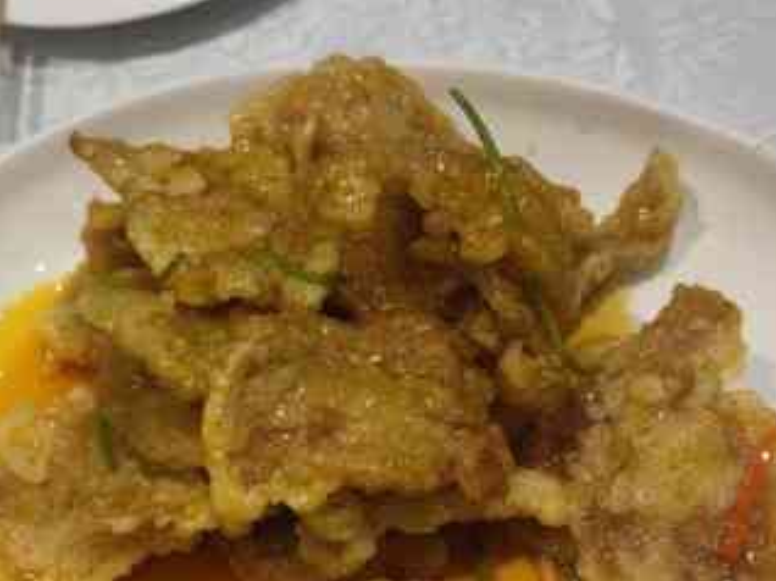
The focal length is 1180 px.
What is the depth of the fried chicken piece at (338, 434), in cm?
27.9
